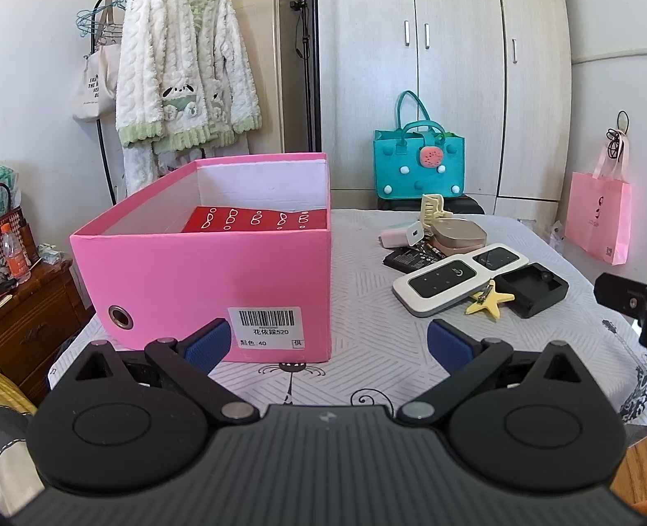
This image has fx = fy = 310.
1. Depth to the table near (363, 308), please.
The distance from the camera to the table near (363, 308) is 287 mm.
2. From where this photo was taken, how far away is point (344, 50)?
As far as I can tell, point (344, 50) is 876 mm from the camera.
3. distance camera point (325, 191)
Measured from the camera, point (325, 191) is 435 mm away.
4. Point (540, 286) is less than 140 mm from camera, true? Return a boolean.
False
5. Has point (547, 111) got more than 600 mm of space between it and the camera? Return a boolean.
True
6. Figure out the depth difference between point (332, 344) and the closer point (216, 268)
The depth of point (332, 344) exceeds that of point (216, 268) by 70 mm.
